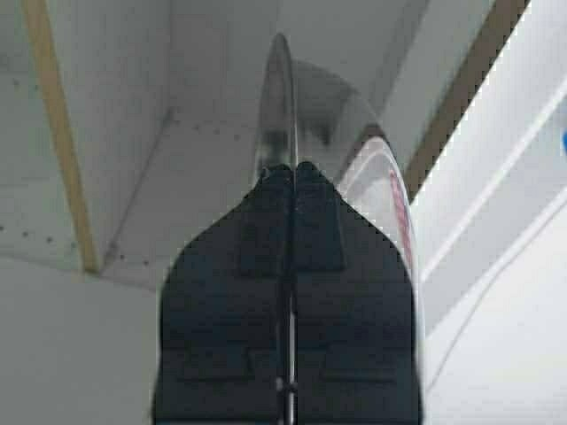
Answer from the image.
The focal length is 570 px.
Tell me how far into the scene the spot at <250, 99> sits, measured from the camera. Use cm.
77.5
